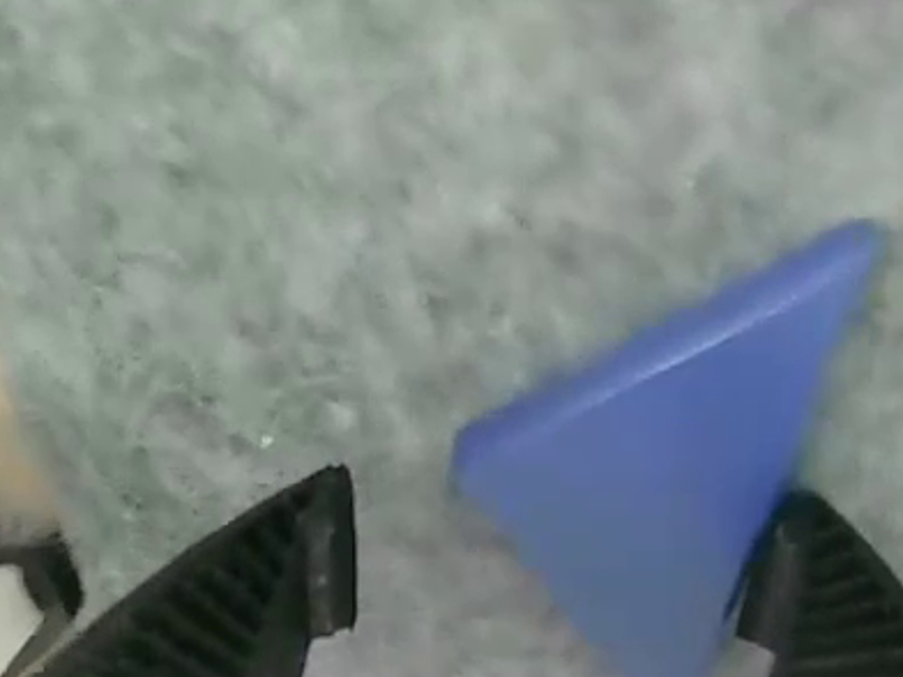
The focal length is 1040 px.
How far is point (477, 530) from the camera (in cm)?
12.7
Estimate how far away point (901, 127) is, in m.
0.10
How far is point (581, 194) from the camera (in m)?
0.11
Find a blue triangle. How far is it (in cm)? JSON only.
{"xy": [634, 477], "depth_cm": 11.3}
